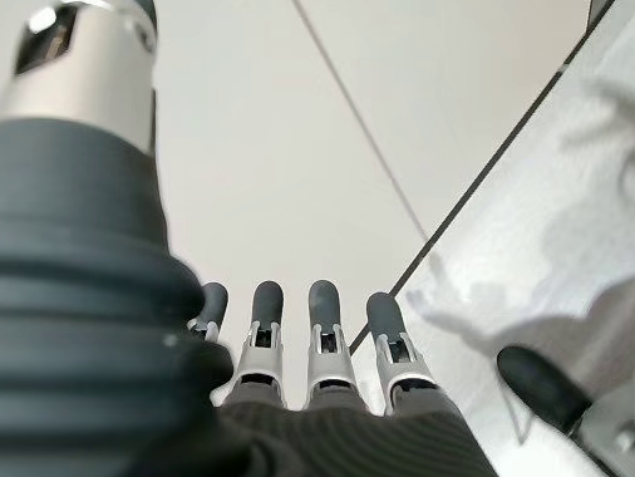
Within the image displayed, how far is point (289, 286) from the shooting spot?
426mm

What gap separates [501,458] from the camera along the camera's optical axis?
580 mm

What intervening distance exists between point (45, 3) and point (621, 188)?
2.434 feet

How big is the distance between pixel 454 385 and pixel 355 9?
0.53m

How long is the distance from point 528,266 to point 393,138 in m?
0.35

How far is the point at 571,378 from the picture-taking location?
584 mm

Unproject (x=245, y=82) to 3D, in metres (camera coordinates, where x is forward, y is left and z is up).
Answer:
(0.265, 0.050, 0.109)

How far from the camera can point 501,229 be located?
673mm

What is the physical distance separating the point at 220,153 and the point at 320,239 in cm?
17.6

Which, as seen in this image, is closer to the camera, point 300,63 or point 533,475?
point 300,63

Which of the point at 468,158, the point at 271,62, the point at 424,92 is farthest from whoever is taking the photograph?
the point at 468,158

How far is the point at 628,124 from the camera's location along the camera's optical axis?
2.173 ft

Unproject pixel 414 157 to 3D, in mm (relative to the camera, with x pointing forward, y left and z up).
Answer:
(478, -115, 98)

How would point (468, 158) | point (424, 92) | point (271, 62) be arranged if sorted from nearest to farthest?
point (271, 62) → point (424, 92) → point (468, 158)

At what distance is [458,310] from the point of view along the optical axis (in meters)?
0.65

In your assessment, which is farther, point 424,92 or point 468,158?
point 468,158

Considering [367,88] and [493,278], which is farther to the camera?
[493,278]

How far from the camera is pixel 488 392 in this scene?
0.61 m

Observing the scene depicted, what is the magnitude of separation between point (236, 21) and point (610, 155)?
2.147 ft

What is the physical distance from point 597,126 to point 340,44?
1.862 feet

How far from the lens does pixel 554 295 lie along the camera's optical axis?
2.034ft

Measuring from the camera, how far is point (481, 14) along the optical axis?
42.5 cm

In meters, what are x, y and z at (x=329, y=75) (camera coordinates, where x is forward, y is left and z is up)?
(0.318, -0.010, 0.134)
